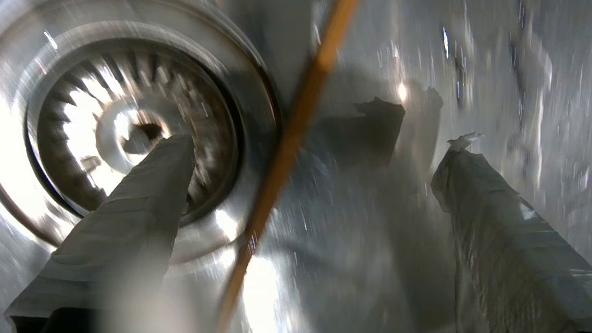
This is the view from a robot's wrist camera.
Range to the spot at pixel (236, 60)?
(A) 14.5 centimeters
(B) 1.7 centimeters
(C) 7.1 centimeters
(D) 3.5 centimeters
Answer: (A)
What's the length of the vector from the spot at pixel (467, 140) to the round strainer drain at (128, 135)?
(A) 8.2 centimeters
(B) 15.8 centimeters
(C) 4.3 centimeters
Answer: (B)
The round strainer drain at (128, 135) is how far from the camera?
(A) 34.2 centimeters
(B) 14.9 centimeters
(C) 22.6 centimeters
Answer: (B)
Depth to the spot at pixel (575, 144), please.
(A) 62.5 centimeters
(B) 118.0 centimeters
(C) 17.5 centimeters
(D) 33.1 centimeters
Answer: (C)
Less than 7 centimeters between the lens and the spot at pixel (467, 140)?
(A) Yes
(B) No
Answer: (B)
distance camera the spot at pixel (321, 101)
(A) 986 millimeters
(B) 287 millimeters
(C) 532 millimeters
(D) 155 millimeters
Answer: (D)
